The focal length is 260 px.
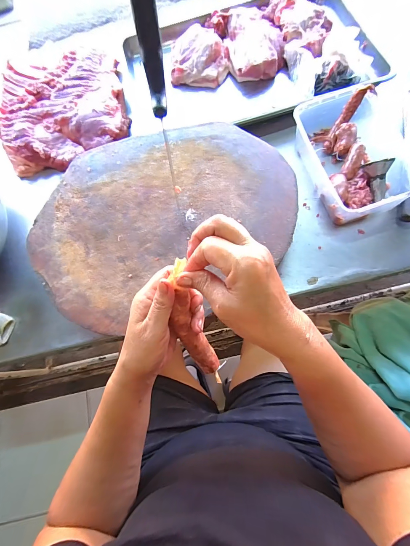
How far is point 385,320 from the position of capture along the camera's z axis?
55.3 cm

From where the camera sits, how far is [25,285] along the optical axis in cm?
52.9

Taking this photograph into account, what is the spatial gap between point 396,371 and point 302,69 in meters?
0.68

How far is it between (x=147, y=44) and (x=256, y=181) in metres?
0.27

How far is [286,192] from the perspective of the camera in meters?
0.45

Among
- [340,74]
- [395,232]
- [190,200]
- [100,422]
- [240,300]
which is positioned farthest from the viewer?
[340,74]

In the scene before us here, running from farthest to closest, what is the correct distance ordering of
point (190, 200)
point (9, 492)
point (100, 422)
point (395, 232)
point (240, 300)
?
point (9, 492) > point (395, 232) > point (190, 200) > point (100, 422) > point (240, 300)

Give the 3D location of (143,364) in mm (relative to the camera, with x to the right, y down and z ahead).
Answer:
(-62, 93, 260)

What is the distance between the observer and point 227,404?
48.5 centimetres

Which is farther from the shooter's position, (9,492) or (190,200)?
(9,492)

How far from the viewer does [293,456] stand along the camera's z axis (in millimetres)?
338

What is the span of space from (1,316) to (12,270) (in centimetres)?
9.7

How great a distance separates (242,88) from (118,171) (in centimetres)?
41.2

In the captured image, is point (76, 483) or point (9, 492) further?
point (9, 492)

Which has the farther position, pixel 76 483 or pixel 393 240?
pixel 393 240

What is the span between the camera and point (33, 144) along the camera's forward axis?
588 millimetres

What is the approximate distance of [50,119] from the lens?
0.61 meters

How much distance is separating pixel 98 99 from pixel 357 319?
789 millimetres

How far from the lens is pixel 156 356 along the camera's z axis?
0.27 meters

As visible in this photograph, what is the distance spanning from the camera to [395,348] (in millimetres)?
531

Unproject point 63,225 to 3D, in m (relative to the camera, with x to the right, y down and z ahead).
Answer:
(-0.251, -0.085, 0.458)

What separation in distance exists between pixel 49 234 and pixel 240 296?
0.40m

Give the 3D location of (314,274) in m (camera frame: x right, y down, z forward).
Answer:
(0.209, 0.003, 0.493)
